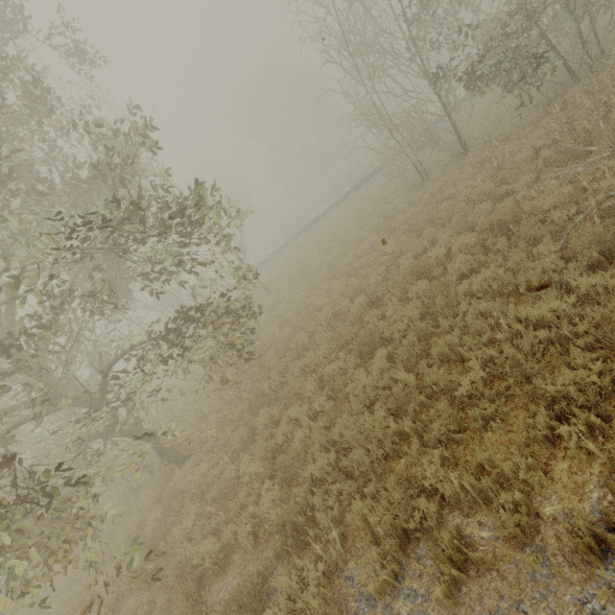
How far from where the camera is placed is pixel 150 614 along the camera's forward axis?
6205 mm

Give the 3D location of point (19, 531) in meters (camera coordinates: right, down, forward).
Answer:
(-3.83, 2.98, 4.34)

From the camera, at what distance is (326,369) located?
317 inches

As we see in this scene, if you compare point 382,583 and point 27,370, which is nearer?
point 382,583

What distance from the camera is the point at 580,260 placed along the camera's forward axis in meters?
5.73

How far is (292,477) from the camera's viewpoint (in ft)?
22.1

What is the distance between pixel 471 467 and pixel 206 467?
6.58m

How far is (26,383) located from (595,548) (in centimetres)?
808

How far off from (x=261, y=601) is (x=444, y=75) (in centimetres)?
1560

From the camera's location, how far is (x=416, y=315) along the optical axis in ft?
23.9

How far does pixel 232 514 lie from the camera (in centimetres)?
712

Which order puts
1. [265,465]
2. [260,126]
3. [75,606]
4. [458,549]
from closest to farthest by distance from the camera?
[458,549] → [265,465] → [75,606] → [260,126]

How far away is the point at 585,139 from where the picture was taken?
8305 mm

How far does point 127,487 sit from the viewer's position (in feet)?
32.6

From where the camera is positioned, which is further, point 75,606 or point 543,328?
point 75,606

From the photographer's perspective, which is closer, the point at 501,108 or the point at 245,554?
the point at 245,554

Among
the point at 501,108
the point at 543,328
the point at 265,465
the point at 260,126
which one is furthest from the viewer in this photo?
the point at 260,126

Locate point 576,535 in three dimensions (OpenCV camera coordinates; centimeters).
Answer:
(233, 197, 296)

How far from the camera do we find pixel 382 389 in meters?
6.33

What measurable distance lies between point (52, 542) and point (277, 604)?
10.4 feet

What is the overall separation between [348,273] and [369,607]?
35.6 feet

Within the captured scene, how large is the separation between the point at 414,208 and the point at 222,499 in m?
11.8
